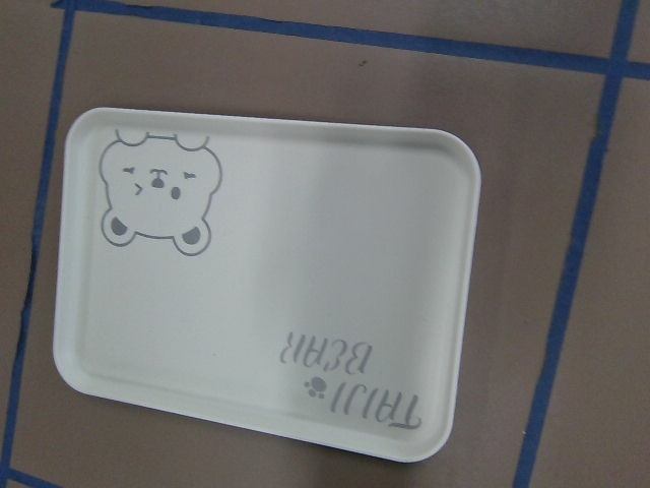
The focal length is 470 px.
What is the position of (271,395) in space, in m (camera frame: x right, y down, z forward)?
(-0.040, 0.113, 0.345)

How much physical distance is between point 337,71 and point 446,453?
275mm

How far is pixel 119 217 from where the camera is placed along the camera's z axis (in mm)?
367

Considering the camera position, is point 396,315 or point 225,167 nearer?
point 396,315

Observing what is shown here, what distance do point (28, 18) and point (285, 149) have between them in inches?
9.73

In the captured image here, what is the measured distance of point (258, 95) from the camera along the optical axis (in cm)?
34.2

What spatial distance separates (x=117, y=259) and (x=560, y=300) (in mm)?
323

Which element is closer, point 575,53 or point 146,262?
point 575,53

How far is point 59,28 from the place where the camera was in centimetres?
37.5

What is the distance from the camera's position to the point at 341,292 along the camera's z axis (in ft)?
1.091

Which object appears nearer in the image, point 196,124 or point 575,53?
point 575,53

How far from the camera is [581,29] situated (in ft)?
0.973

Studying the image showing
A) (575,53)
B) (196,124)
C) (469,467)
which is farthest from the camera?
(196,124)

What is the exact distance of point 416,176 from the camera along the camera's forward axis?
318 mm

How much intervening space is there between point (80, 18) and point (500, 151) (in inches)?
13.24

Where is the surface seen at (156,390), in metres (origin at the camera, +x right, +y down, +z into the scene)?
(-0.131, 0.115, 0.363)

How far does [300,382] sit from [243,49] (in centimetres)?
24.6

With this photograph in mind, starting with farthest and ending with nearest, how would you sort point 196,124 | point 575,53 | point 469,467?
point 196,124, point 469,467, point 575,53

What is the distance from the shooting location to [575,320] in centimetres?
30.3

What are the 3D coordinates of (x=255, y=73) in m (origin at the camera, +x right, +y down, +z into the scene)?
(-0.052, -0.123, 0.342)

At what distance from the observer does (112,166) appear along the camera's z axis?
366 millimetres

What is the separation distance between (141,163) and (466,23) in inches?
10.02

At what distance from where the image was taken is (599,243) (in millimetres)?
298
